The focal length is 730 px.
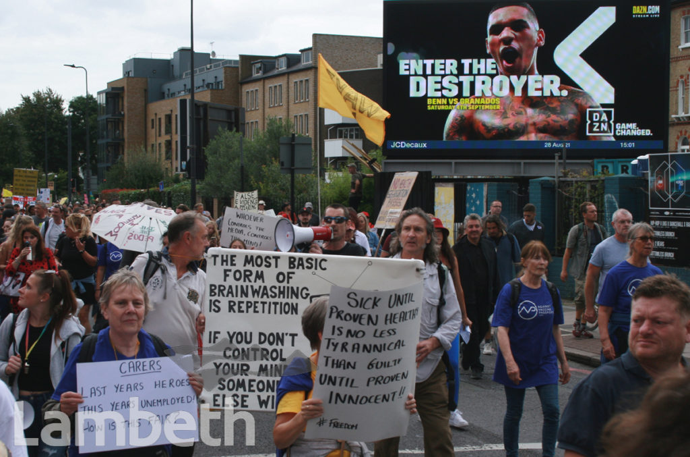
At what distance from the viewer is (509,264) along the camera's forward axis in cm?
954

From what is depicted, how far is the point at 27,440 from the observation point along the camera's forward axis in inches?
167

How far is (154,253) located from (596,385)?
3.00 meters

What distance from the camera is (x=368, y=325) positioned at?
3102 mm

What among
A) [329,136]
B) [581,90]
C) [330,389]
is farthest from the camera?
[329,136]

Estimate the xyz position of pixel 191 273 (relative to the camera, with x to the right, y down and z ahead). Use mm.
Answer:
(-999, 290, 4777)

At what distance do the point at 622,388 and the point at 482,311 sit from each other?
6.21m

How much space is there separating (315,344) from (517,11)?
2264 cm

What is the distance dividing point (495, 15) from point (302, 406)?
74.2 feet

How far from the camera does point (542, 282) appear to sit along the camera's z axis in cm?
565

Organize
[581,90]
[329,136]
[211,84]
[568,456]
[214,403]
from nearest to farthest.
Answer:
1. [568,456]
2. [214,403]
3. [581,90]
4. [329,136]
5. [211,84]

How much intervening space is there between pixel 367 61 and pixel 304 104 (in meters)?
7.17

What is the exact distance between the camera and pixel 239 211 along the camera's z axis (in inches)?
299

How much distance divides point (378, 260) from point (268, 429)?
3.04 meters

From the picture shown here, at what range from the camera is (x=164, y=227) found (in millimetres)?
8008

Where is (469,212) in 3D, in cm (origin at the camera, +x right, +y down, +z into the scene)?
(329, -43, 1930)

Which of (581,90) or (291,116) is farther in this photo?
(291,116)

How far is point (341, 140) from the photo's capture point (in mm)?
58969

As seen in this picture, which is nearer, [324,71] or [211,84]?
[324,71]

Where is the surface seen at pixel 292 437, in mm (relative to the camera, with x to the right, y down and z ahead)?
(-222, 875, 3072)

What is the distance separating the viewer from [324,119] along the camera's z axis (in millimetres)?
63375

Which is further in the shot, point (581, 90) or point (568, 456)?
point (581, 90)

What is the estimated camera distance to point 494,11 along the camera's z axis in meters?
23.7
